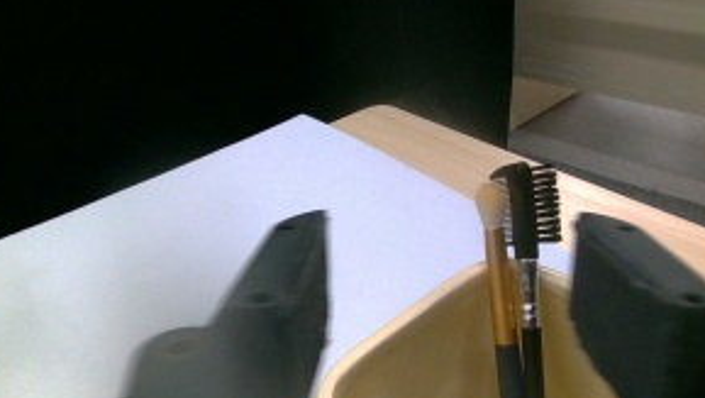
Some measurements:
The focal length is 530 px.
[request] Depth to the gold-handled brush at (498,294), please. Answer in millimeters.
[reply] The gold-handled brush at (498,294) sits about 154 millimeters away.
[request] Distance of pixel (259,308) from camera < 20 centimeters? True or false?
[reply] true
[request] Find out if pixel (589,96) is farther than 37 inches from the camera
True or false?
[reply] true
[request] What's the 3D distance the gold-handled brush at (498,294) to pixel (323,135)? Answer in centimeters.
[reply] approx 40.5 centimeters
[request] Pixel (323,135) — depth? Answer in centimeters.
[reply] Roughly 54.2 centimeters from the viewpoint.
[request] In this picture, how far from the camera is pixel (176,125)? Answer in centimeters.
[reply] Roughly 80.9 centimeters from the viewpoint.
